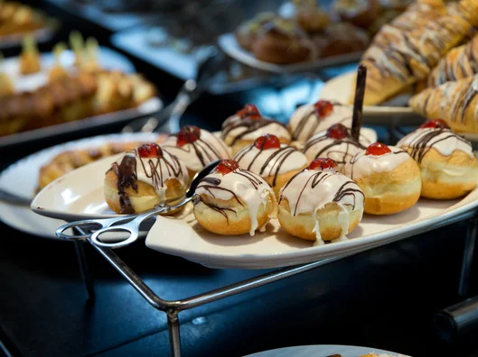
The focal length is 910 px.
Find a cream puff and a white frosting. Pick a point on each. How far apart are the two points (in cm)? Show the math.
Cream puff: pixel (320, 203), depth ≈ 71.1 cm
White frosting: pixel (323, 196), depth ≈ 71.3 cm
Difference across the image ≈ 0.6 cm
Depth difference = 71.3 - 71.1 = 0.2 cm
Distance = √(difference across the image² + depth difference²) = √(0.6² + 0.2²) = 0.6 cm
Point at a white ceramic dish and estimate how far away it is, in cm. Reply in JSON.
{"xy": [269, 242], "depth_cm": 73.0}
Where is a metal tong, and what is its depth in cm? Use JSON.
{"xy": [131, 220], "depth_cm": 72.6}
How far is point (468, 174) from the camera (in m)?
0.792
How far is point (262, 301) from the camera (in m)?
0.888
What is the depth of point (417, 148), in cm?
80.3
